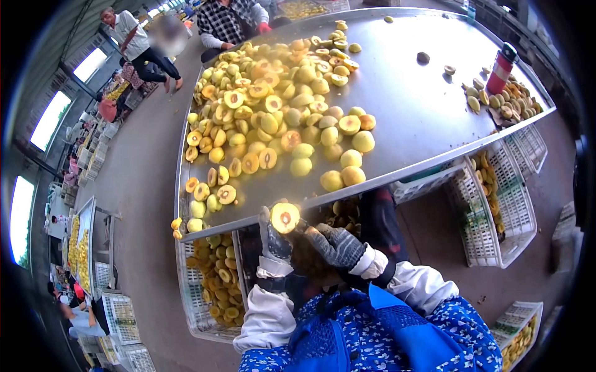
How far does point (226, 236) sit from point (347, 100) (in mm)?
700

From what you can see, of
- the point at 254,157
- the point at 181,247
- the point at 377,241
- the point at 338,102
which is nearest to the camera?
the point at 377,241

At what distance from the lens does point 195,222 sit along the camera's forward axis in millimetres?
550

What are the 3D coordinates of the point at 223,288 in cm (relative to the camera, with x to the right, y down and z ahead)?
(-32.2, 45.9, 69.7)

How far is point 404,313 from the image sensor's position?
20.1cm

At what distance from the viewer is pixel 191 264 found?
74.1 cm

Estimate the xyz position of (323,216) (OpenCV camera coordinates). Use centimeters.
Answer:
(9.1, 11.7, 66.4)

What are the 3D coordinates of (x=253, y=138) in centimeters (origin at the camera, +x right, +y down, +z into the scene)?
(-15.0, -15.3, 62.8)

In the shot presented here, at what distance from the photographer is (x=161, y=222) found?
1.171m

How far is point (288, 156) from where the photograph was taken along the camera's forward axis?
22.98 inches

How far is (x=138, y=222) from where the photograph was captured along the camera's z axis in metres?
1.153

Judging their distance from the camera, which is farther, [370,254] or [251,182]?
[251,182]

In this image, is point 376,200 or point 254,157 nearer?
point 376,200

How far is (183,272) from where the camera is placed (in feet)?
2.258

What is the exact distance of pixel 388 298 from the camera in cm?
24.8

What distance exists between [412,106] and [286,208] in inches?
20.78

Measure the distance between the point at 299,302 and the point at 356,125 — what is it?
511 millimetres

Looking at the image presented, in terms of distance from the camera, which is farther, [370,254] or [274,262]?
[274,262]

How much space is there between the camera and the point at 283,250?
0.354 m

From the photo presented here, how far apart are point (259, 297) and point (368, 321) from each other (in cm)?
20.7

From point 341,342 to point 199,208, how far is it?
1.839 feet

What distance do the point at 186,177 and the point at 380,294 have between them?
712 mm

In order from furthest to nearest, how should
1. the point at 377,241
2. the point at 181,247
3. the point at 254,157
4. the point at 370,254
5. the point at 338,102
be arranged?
1. the point at 181,247
2. the point at 338,102
3. the point at 254,157
4. the point at 377,241
5. the point at 370,254
